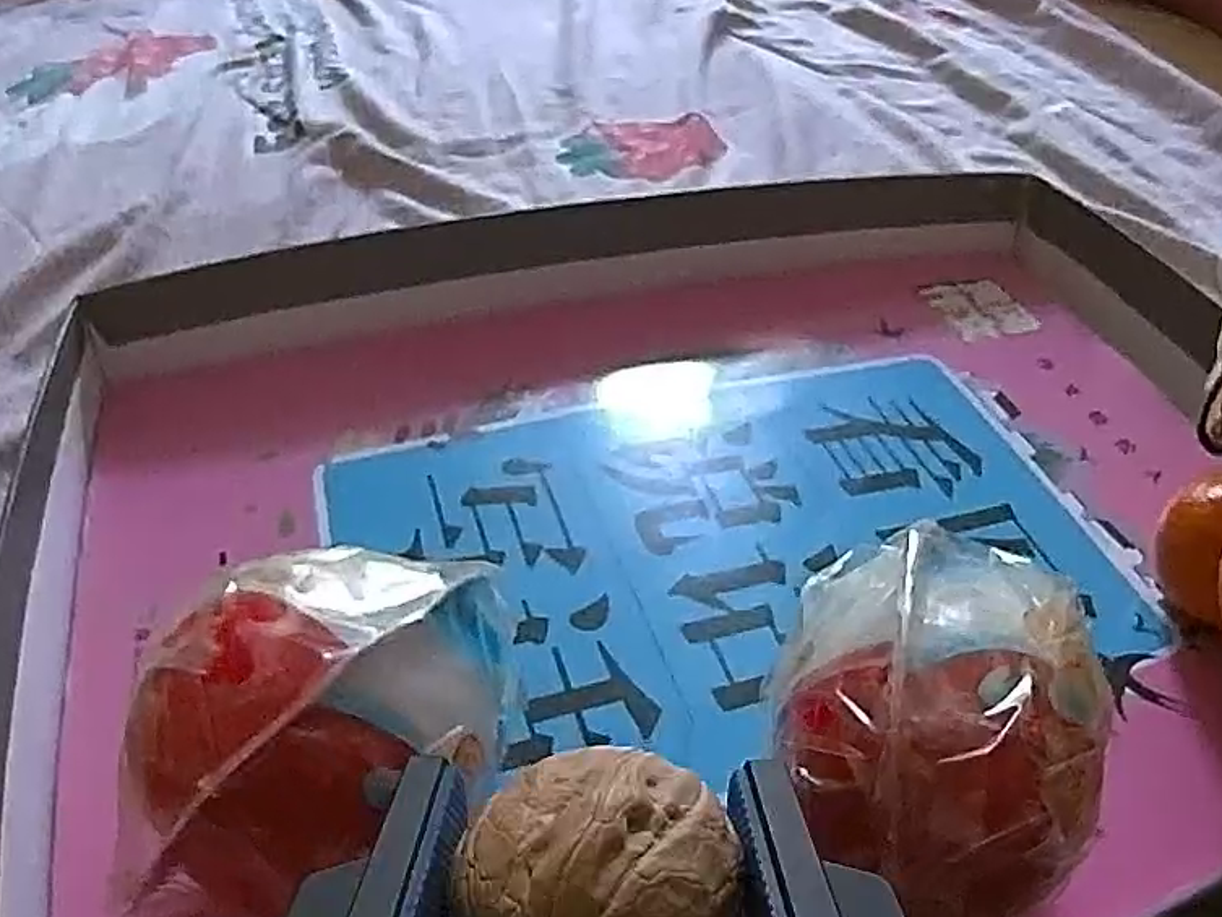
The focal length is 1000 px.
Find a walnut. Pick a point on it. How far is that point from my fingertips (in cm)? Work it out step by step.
Where the fingertips would meet: pixel (604, 791), depth ≈ 13.1 cm
Walnut: pixel (599, 870), depth ≈ 9.5 cm
Forward = object depth - fingertip depth = 9.5 - 13.1 = -3.6 cm
Right of the fingertips ≈ 0.0 cm
Down from the fingertips ≈ -0.1 cm
Straight-line distance = √(forward² + right² + down²) = √((-3.6)² + 0.0² + (-0.1)²) = 3.6 cm
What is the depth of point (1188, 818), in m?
0.157
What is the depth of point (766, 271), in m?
0.293
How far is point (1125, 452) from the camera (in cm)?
23.8
